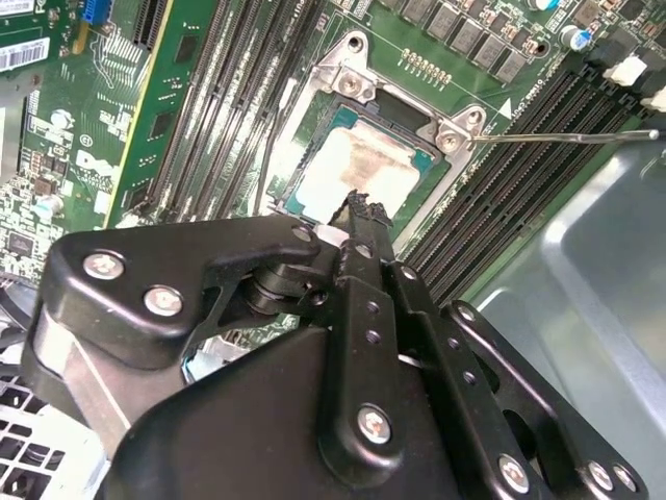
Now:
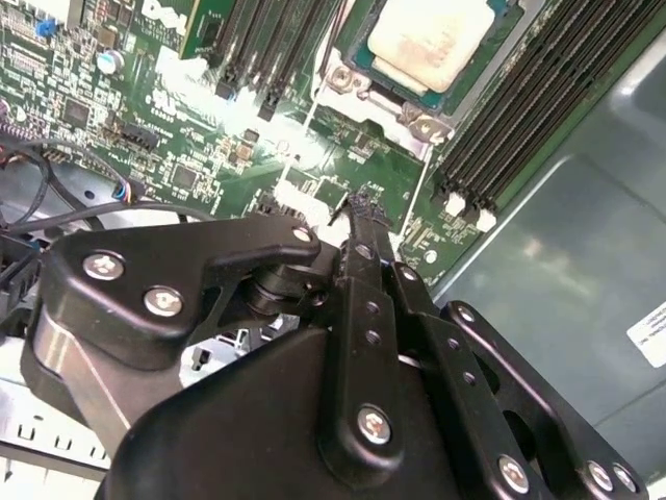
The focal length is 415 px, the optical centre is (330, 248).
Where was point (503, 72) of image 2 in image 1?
[435, 213]
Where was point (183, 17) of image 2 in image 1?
[117, 168]
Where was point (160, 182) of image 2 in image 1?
hidden
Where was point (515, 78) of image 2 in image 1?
[448, 220]
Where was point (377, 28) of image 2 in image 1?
[305, 184]
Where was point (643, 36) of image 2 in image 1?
[569, 186]
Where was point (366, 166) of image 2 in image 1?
hidden
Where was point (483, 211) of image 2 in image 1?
hidden
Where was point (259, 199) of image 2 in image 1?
hidden
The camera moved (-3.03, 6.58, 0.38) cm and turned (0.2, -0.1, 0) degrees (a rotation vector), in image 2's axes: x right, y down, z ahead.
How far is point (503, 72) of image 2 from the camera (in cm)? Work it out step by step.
In image 1: (435, 213)
Lens distortion: small
Without the rotation = (435, 213) rotated by (-0.2, 0.1, 0) degrees = (436, 214)
Disparity in y = 214 - 72 = 142 px
Pixels from centre = 214 - 248 = -34 px
Depth = (focal length * move down - pixels from centre * move ahead) / disparity = (415 * 6.58 - (-34) * 0.38) / 142 = (2730.7 - (-12.92)) / 142 = 2743.62 / 142 = 19.3 cm
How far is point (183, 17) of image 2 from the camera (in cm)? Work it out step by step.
In image 1: (117, 168)
Lens distortion: small
Without the rotation = (117, 168) rotated by (-0.2, 0.1, 0) degrees = (118, 170)
Disparity in y = 170 - 17 = 153 px
Pixels from centre = 170 - 248 = -78 px
Depth = (focal length * move down - pixels from centre * move ahead) / disparity = (415 * 6.58 - (-78) * 0.38) / 153 = (2730.7 - (-29.64)) / 153 = 2760.34 / 153 = 18.0 cm
